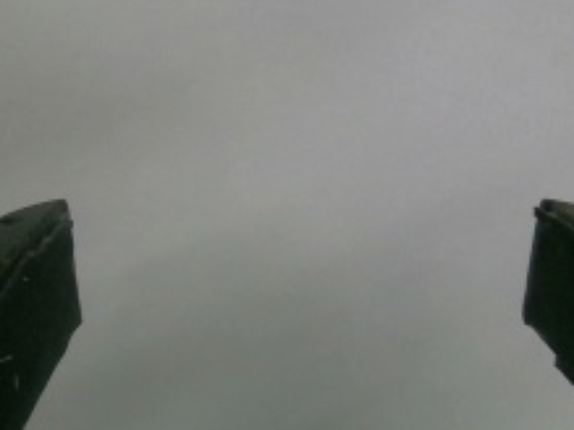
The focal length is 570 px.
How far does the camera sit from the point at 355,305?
0.183 m

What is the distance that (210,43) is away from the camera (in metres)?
0.172

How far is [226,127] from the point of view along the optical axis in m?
0.173

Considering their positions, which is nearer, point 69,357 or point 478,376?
point 69,357

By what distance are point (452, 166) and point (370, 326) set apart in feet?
0.196

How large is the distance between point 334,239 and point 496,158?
65 millimetres

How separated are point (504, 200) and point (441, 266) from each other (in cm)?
3.3

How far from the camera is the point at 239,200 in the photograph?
0.570 ft

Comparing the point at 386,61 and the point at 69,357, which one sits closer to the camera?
the point at 69,357

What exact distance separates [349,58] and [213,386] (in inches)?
4.39

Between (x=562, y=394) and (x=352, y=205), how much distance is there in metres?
0.099

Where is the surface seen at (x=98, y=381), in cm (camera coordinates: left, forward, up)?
(5.4, 16.1, -4.8)

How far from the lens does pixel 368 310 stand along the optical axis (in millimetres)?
184

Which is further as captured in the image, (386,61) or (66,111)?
(386,61)

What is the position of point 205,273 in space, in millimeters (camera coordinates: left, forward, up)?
(25, 170, -18)

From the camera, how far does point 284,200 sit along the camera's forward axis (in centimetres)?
17.8

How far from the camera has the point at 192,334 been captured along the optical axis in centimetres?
16.8

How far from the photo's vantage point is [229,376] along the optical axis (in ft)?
0.562

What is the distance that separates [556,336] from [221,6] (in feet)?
0.435

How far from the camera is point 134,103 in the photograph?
0.166 metres

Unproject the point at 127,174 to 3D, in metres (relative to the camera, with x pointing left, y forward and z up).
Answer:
(0.047, 0.164, 0.012)
